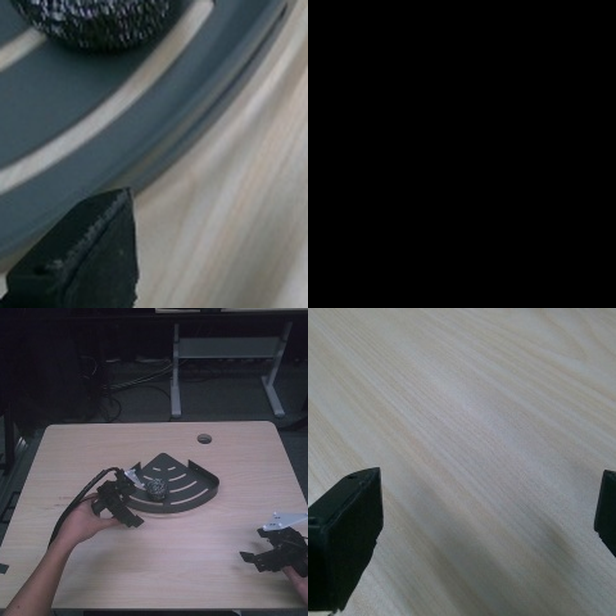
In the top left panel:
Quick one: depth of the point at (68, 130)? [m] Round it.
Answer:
0.17 m
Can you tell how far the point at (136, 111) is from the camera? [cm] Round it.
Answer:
17 cm
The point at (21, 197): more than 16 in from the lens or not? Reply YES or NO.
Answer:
NO
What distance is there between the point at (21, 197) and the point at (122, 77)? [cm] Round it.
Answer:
6 cm
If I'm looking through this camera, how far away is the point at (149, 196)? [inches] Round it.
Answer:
6 in
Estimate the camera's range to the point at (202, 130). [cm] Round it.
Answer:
16 cm
